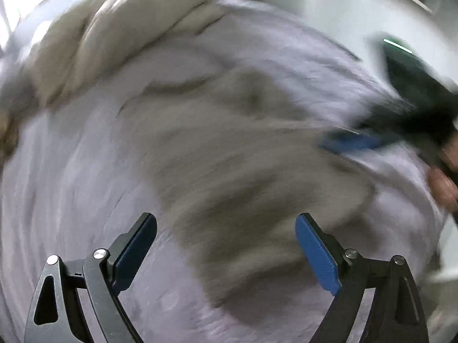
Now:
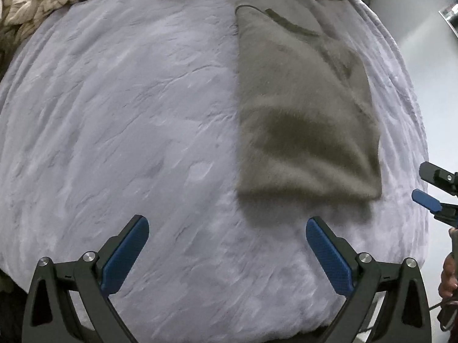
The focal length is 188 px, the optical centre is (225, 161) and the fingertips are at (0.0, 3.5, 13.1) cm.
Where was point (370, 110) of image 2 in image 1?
[301, 121]
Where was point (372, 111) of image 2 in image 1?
[304, 120]
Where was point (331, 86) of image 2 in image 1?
[244, 134]
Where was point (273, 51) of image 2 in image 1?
[163, 146]
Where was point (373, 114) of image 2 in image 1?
[307, 122]
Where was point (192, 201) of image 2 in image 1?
[178, 324]
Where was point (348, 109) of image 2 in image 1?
[276, 142]
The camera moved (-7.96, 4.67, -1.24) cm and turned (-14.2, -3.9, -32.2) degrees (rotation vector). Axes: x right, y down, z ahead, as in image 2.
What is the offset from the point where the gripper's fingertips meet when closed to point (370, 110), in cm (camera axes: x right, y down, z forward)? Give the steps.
Match in image 1: (301, 121)
Lens distortion: too large to triangulate
Estimated depth ≈ 20.7 cm
Right of the camera ≈ 21.4 cm
Down from the camera ≈ -7.4 cm
Offset = (right, down, depth) − fingertips = (21.4, -7.4, 20.7) − (0.0, 3.5, 13.1) = (21.4, -10.9, 7.6) cm
Between the fingers? no
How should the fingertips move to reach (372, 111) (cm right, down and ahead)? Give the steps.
Match in image 1: (304, 120)
Lens distortion: too large to triangulate
Estimated depth ≈ 20.6 cm
Right of the camera ≈ 21.5 cm
Down from the camera ≈ -7.3 cm
Offset = (right, down, depth) − fingertips = (21.5, -7.3, 20.6) − (0.0, 3.5, 13.1) = (21.5, -10.8, 7.5) cm
Between the fingers? no
